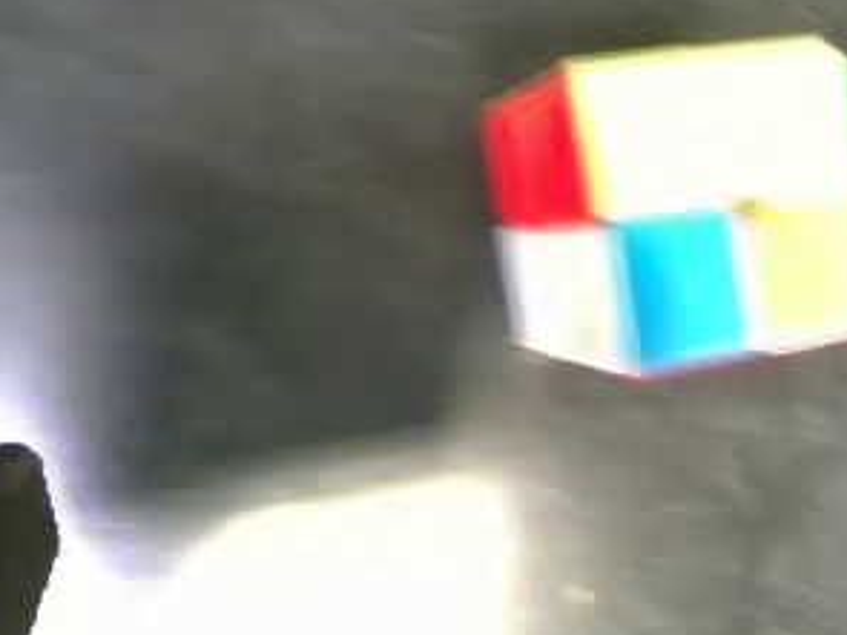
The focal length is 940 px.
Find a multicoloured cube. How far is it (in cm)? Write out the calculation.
Location: (684, 208)
Edge pixels: (661, 47), (708, 363)
Apparent size = sqrt((708 - 661)**2 + (363 - 47)**2) = 319 px
Physical size ~ 5.3 cm
Distance from the camera = focal length * physical size / apparent size = 940 * 5.3 / 319 = 15.6 cm
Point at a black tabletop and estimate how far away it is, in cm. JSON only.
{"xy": [15, 4], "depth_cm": 17.6}
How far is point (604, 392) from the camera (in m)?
0.203
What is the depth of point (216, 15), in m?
0.186
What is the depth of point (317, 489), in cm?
18.4
